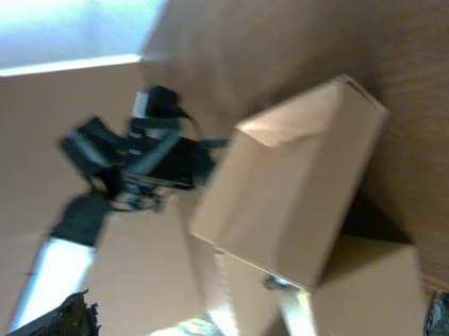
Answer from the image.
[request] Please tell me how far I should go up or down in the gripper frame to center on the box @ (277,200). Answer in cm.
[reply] Move the gripper 6.8 centimeters down.
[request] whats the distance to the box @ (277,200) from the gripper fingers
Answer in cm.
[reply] 22.1 centimeters from the fingertips.
